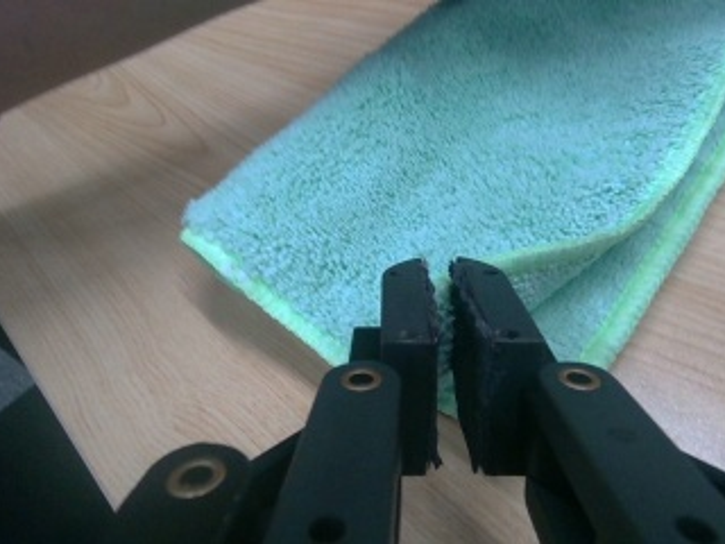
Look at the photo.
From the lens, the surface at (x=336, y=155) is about 16.7 centimetres away.
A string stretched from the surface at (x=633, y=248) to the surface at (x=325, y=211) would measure 8.7 centimetres.
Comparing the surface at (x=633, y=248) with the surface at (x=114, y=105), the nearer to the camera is the surface at (x=633, y=248).
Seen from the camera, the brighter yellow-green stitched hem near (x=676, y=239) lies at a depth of 11.8 centimetres.
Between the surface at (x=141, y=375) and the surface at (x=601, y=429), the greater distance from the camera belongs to the surface at (x=141, y=375).
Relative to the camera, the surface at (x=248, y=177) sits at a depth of 16.4 centimetres.
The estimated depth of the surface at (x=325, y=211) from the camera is 15.3 centimetres.
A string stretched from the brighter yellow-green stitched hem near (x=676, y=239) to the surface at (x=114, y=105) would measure 26.8 centimetres.
